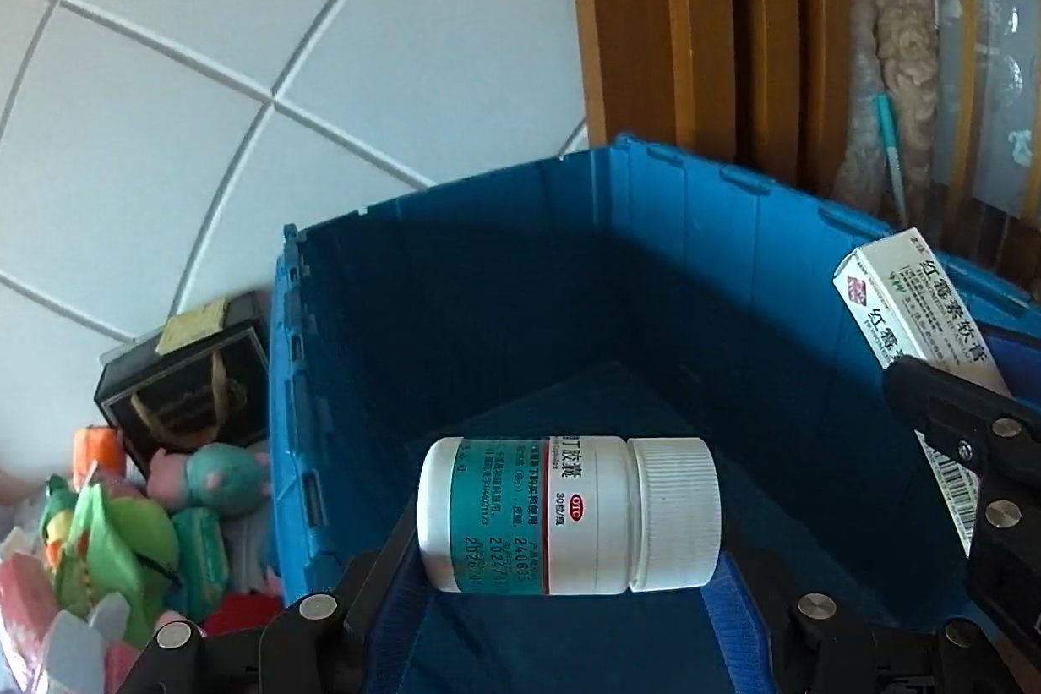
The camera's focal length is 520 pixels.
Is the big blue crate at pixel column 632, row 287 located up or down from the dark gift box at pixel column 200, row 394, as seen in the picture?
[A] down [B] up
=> B
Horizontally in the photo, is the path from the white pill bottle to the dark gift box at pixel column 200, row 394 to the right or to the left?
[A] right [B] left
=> B
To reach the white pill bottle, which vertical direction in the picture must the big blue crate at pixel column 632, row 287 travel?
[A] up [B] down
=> B
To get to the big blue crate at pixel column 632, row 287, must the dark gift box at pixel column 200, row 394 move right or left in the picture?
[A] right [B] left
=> A
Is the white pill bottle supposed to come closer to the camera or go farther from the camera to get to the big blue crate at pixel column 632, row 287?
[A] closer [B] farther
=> B
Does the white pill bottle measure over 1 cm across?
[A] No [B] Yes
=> B
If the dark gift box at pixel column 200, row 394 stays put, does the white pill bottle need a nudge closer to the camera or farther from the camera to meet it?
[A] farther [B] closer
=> A
